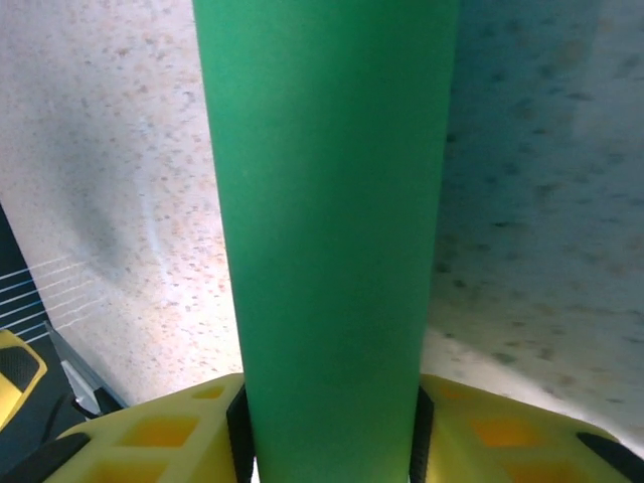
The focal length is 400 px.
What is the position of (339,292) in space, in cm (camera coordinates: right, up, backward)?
(0.2, -0.7, -6.1)

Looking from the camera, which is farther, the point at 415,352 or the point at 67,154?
the point at 67,154

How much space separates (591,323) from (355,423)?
0.172 ft

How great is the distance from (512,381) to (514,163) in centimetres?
5.4

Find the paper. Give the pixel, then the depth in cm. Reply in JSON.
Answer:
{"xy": [332, 201], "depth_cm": 5.6}

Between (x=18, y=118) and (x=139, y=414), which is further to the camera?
(x=18, y=118)

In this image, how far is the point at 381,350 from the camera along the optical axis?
0.217 ft

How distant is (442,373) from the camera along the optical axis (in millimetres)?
111

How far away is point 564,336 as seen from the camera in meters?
0.08

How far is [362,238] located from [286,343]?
0.02m

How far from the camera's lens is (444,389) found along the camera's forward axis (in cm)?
7.8

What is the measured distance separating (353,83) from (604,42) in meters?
0.05

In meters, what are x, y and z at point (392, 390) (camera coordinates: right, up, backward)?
(0.012, -0.026, -0.070)

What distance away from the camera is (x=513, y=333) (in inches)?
3.62

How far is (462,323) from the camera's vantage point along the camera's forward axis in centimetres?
10.1

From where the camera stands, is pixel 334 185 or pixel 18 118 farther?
pixel 18 118

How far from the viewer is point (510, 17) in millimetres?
71

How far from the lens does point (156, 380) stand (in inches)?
12.21
